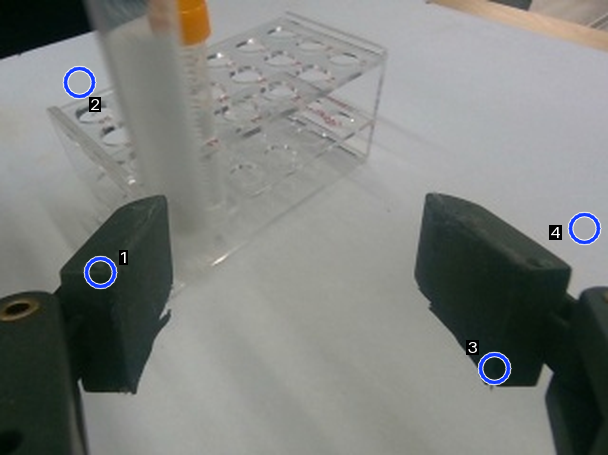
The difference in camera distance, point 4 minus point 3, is 6.3 inches.
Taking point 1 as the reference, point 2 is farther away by 11.0 inches.
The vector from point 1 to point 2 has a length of 13.7 inches.
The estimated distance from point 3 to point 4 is 7.8 inches.
